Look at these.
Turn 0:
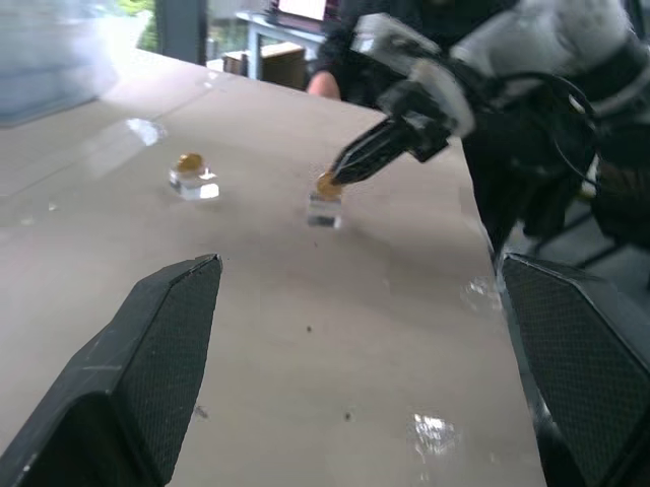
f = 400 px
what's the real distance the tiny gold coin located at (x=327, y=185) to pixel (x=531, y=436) 22.3 cm
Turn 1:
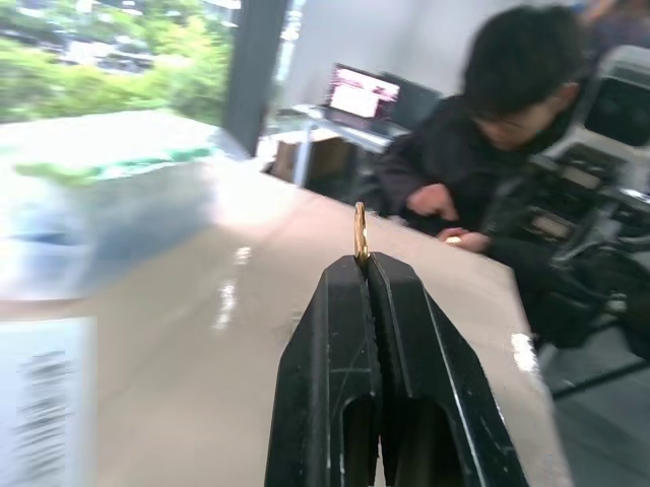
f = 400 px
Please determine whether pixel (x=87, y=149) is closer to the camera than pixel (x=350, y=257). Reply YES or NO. NO
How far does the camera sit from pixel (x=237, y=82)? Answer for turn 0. 64.8 cm
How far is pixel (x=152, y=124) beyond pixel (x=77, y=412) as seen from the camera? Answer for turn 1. 34.3 cm
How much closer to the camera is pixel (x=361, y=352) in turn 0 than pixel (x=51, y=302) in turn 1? 12.5 cm
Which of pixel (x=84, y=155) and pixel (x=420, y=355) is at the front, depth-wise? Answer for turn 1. pixel (x=420, y=355)
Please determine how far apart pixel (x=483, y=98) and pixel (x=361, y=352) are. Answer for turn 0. 21.8 cm
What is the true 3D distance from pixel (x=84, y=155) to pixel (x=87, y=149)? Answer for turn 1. 1.5 cm
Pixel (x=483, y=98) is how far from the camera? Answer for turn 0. 31.2 cm
